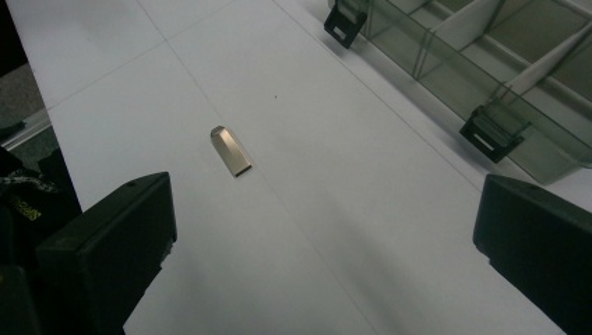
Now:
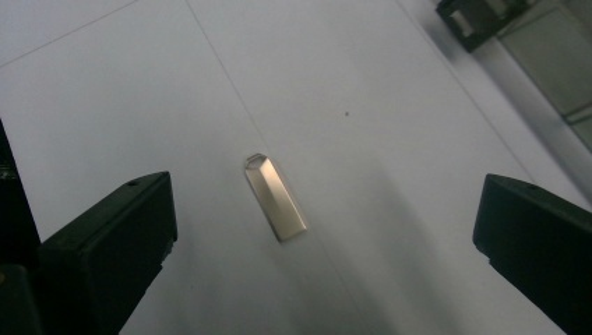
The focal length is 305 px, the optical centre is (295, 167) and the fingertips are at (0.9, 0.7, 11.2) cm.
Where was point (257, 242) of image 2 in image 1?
[219, 179]
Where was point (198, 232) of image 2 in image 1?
[182, 179]
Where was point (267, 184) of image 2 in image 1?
[225, 143]
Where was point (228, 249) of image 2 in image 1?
[200, 186]
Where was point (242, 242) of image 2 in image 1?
[209, 181]
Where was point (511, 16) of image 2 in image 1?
[361, 21]
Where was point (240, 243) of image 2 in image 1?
[208, 181]
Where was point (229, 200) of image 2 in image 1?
[201, 157]
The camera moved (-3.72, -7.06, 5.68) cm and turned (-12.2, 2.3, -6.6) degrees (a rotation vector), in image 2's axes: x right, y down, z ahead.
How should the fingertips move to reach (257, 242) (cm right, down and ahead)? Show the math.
In image 1: (219, 179)
Lens distortion: small
With the camera's turn undone = (219, 179) rotated by (12.2, -2.3, 6.6) degrees = (207, 104)
Shift in y = 104 − 242 = -138 px
Pixels from centre = 104 − 167 = -63 px
Depth = (focal length × move down − pixels from centre × move ahead) ÷ shift = (305 × (-7.06) − (-63) × 5.68) ÷ (-138) = (-2153.3 − (-357.84)) ÷ (-138) = -1795.46 ÷ (-138) = 13.0 cm
Right of the camera = (x − centre x) × depth ÷ focal length = (257 − 295) × 13.0 ÷ 305 = -1.6 cm
Down from the camera = (y − centre y) × depth ÷ focal length = (242 − 167) × 13.0 ÷ 305 = 3.2 cm
Offset = (right, down, depth) − fingertips = (-1.6, 3.2, 13.0) − (0.9, 0.7, 11.2) = (-2.5, 2.5, 1.8) cm
Is that point where the fingertips would close? no
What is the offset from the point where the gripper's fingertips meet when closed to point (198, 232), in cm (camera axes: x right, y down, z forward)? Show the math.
In image 1: (182, 179)
Lens distortion: small
With the camera's turn undone = (182, 179) rotated by (12.2, -2.3, 6.6) degrees = (169, 99)
Shift in y = 99 − 232 = -133 px
Pixels from centre = 99 − 167 = -68 px
Depth = (focal length × move down − pixels from centre × move ahead) ÷ shift = (305 × (-7.06) − (-68) × 5.68) ÷ (-133) = (-2153.3 − (-386.24)) ÷ (-133) = -1767.06 ÷ (-133) = 13.3 cm
Right of the camera = (x − centre x) × depth ÷ focal length = (198 − 295) × 13.3 ÷ 305 = -4.2 cm
Down from the camera = (y − centre y) × depth ÷ focal length = (232 − 167) × 13.3 ÷ 305 = 2.8 cm
Offset = (right, down, depth) − fingertips = (-4.2, 2.8, 13.3) − (0.9, 0.7, 11.2) = (-5.1, 2.1, 2.1) cm
Is that point where the fingertips would close? no
